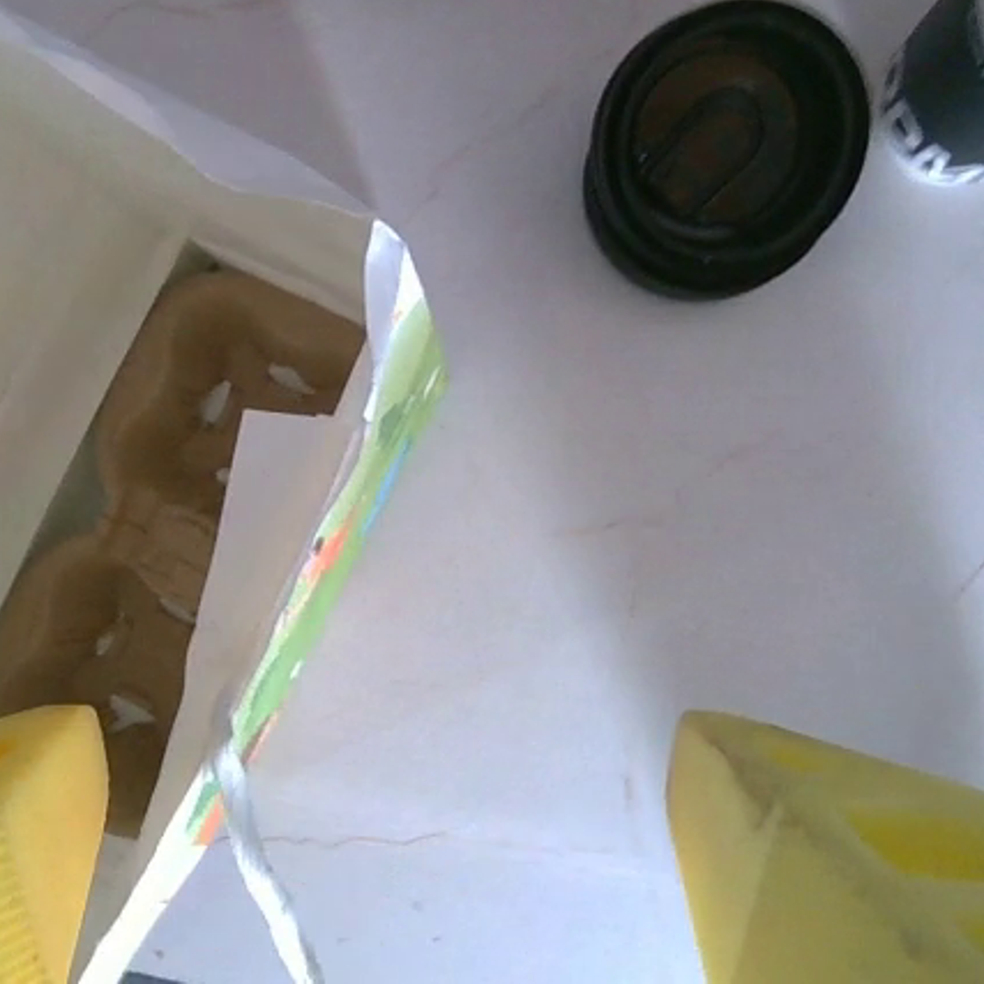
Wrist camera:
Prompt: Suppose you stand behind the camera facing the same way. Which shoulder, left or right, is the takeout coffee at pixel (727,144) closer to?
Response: right

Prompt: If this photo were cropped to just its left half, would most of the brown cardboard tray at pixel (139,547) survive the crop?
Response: yes

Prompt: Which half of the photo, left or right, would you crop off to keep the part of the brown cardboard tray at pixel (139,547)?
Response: right

